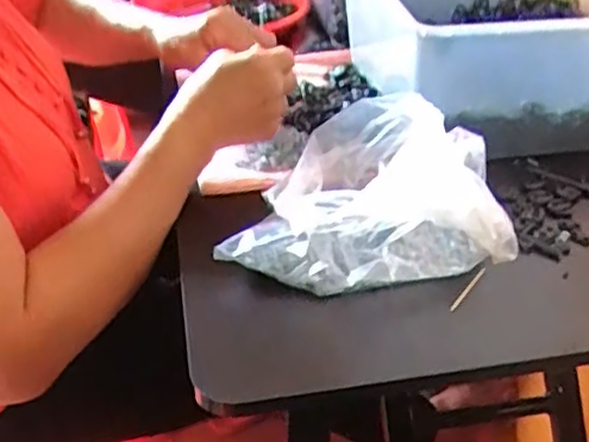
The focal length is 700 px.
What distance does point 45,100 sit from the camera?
0.706 m

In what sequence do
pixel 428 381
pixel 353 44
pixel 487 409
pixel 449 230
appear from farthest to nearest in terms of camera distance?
pixel 353 44 > pixel 487 409 > pixel 449 230 > pixel 428 381

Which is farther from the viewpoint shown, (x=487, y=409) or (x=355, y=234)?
(x=487, y=409)

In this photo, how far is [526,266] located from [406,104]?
168 mm

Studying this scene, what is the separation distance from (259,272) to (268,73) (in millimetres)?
177

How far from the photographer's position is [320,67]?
86.2cm

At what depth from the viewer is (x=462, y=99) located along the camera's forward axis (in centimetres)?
63.0

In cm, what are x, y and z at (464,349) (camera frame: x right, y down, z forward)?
(11.7, 8.8, 47.8)

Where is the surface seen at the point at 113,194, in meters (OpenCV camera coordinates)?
(-0.146, -0.021, 0.563)

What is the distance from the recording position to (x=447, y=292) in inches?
20.86

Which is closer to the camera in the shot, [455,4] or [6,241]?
[6,241]

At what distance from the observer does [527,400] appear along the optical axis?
637 millimetres

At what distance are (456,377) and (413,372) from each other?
0.104 ft

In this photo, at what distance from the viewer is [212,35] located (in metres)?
0.685

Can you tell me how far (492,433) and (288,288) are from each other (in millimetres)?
261

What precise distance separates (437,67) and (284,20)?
1.351 feet

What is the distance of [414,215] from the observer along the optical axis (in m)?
0.492

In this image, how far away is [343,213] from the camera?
1.635ft

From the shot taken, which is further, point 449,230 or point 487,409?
point 487,409

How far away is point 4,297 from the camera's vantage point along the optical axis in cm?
51.9

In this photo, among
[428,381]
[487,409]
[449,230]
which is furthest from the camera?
[487,409]

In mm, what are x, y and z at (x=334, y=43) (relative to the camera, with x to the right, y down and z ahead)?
(53, -230, 912)

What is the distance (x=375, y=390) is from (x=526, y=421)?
0.253 m
